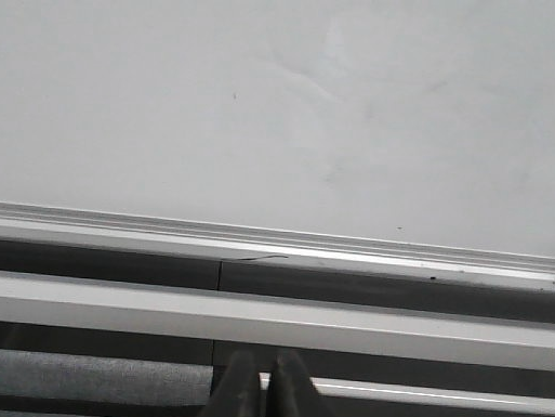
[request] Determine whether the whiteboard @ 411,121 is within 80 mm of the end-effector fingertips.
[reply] No.
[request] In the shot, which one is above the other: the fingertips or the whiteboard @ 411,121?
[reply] The whiteboard @ 411,121.
